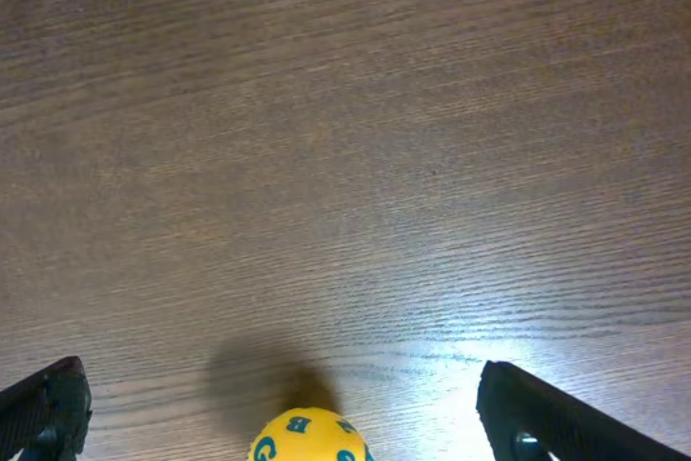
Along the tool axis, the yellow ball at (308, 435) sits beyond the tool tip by 6.4 cm.
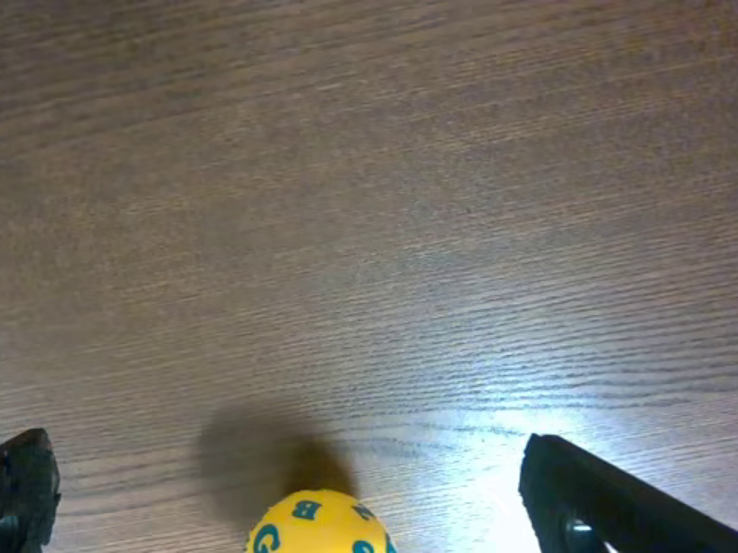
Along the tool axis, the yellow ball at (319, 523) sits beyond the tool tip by 6.4 cm.
